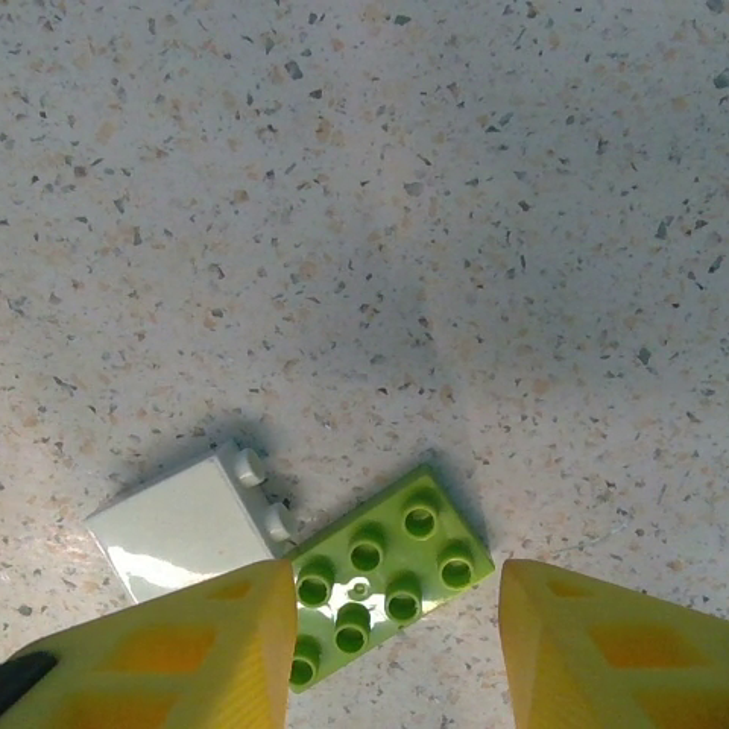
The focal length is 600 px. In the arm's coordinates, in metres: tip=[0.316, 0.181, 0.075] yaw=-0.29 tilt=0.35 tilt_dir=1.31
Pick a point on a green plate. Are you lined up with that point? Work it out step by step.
Green plate: at (378, 585)
Spot straight below the gripper: (398, 486)
Error right in the picture ≈ -0.005 m
Error up in the picture ≈ -0.025 m
Picture right, in the arm's axes = (cos(yaw), sin(yaw)) = (cos(-0.29), sin(-0.29)) = (0.958, -0.286)
Picture up, in the arm's axes = (-sin(yaw), cos(yaw)) = (0.286, 0.958)
Move = error right * picture right + error up * picture up = -0.005 * (0.958, -0.286) + (-0.025) * (0.286, 0.958) = (-0.012, -0.023) m
Goal = tip + move = (0.316, 0.181) + (-0.012, -0.023) = (0.304, 0.158) m
Length of the move = sqrt((-0.012)^2 + (-0.023)^2) = 0.026 m
Lined up (within 0.02 m)? 0.026 >= 0.02, so no
